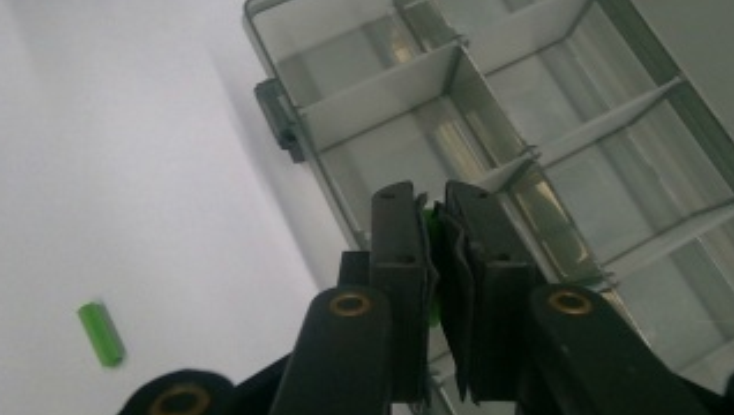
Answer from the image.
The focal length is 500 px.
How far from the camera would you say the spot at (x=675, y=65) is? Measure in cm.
17.2 cm

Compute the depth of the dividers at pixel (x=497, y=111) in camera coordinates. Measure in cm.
17.3 cm

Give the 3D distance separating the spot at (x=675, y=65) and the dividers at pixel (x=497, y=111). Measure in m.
0.067 m

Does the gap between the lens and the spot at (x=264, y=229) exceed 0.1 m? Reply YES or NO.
YES

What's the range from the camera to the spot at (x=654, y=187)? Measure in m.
0.204 m

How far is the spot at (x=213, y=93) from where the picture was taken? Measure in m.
0.219 m

